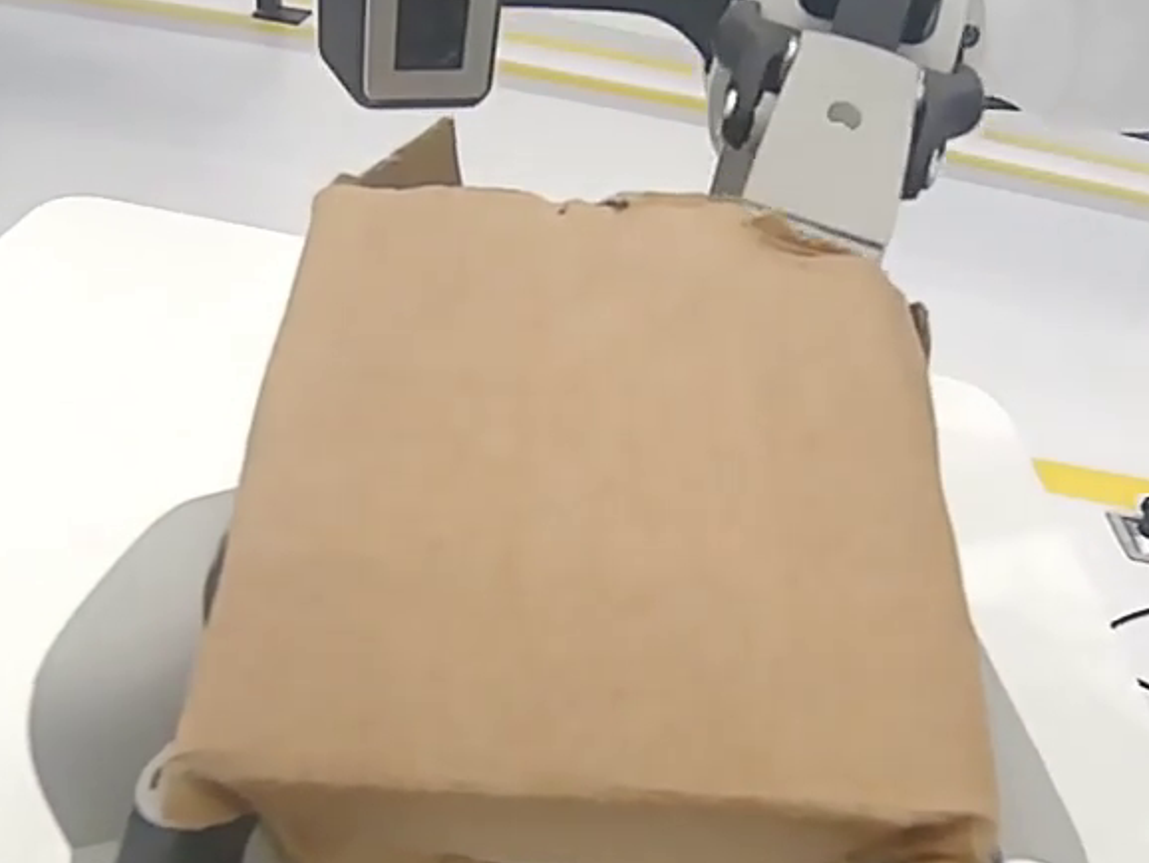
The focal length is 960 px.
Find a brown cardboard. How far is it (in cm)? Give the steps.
Location: (595, 581)
Edge pixels: (232, 524), (983, 708)
Size in the image = sqrt((983 - 232)^2 + (708 - 524)^2) = 773 px
True size: about 7.2 cm
Distance = focal length * true size / size in the image = 960 * 7.2 / 773 = 8.9 cm
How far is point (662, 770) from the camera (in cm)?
7.8
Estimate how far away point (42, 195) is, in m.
1.794
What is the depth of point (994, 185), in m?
2.755
